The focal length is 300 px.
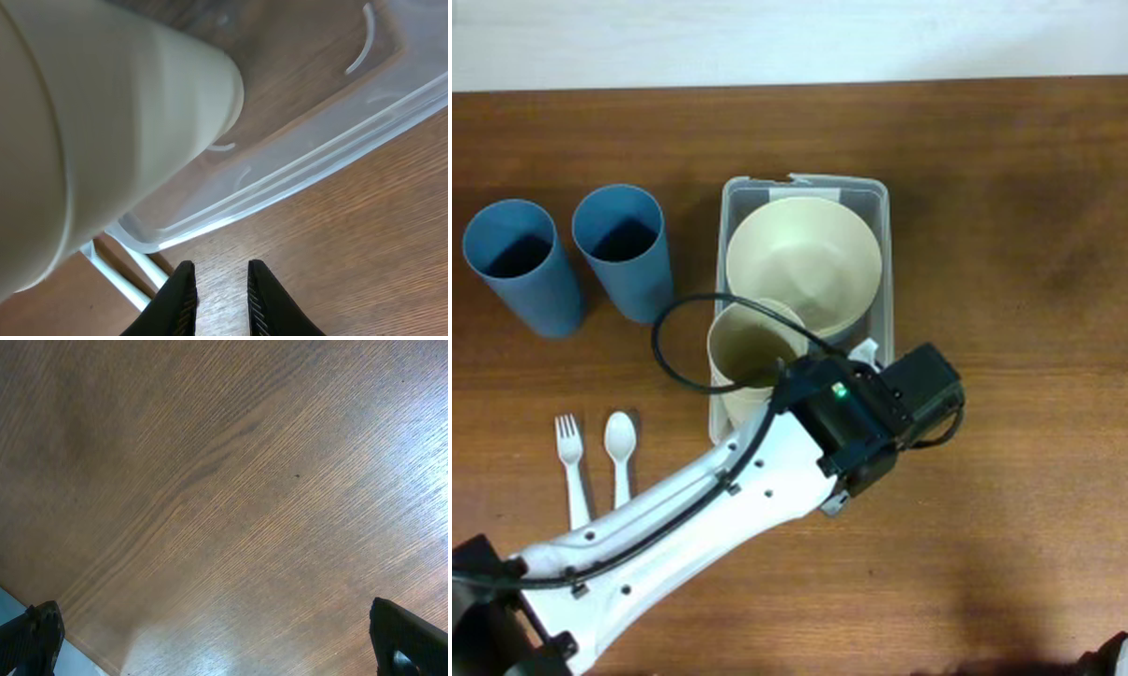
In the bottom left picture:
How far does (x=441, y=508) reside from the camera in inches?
10.77

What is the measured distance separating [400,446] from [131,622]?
0.342 m

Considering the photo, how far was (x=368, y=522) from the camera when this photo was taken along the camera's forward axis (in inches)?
11.24

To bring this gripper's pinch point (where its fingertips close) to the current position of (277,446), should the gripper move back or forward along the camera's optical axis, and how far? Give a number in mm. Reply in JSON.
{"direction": "forward", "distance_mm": 175}

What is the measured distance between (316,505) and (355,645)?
0.172m

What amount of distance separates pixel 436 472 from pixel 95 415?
0.306 m

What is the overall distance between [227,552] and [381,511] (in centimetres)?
14.9

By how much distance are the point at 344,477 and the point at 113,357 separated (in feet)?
0.753

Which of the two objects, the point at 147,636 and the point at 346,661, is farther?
the point at 147,636

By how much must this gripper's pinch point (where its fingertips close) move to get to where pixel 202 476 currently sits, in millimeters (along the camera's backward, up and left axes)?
(-193, 64, 16)

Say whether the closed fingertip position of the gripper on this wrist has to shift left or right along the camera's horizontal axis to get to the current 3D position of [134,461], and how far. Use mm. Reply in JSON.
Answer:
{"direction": "left", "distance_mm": 82}

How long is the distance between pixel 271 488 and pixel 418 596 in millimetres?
182

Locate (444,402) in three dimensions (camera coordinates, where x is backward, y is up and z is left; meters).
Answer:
(-0.244, 0.082, -0.172)

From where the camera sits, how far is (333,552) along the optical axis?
300 mm

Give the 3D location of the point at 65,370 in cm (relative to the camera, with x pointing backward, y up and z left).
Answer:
(-26.7, 12.6, 14.6)

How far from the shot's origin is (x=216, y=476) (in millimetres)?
286

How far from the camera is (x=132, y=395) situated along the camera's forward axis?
26.8 centimetres

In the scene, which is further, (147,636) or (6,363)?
(147,636)

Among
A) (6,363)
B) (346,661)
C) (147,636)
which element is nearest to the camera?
(6,363)

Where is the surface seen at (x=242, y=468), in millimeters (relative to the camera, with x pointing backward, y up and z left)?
(-280, 36, -16)

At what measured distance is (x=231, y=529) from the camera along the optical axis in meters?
0.304

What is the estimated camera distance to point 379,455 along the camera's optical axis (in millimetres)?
263

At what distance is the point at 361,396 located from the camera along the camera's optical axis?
0.248 m

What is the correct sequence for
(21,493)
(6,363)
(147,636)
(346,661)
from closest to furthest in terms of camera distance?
(6,363)
(21,493)
(346,661)
(147,636)

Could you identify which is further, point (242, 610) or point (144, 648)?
point (144, 648)

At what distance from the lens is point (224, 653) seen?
0.364 meters

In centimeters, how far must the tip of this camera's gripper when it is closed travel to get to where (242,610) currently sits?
25.8
